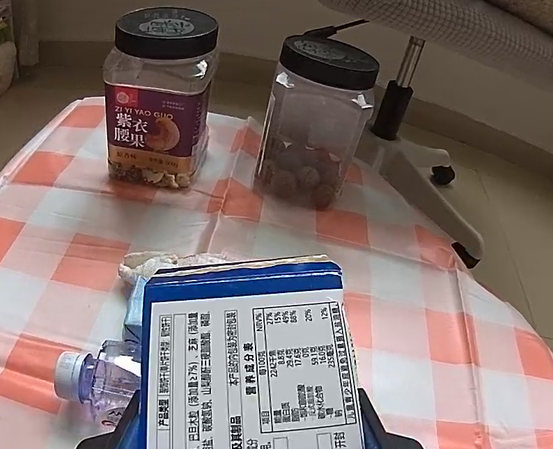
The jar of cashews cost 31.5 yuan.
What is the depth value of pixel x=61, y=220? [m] 0.373
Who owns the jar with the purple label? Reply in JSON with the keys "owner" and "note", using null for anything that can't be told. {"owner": null, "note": "The photo does not show who owns the jar."}
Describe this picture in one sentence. A blue box with a printed white label is held over a table with a checkered cloth, where two clear jars with black lids and a plastic bottle can be seen.
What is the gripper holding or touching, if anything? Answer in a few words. A blue box with a white label
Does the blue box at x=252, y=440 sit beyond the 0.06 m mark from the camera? yes
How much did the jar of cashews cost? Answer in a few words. 31.5 yuan
